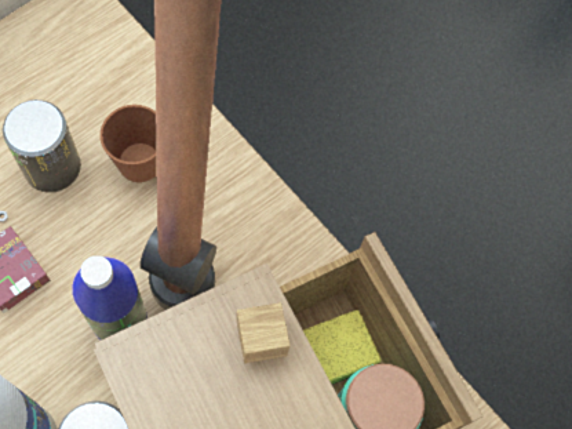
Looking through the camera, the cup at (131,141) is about 41.2 inches away.
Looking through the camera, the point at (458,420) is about 32.2 inches away.
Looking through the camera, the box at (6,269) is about 37.6 inches away.
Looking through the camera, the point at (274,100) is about 77.5 inches away.
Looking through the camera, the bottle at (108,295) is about 32.4 inches away.
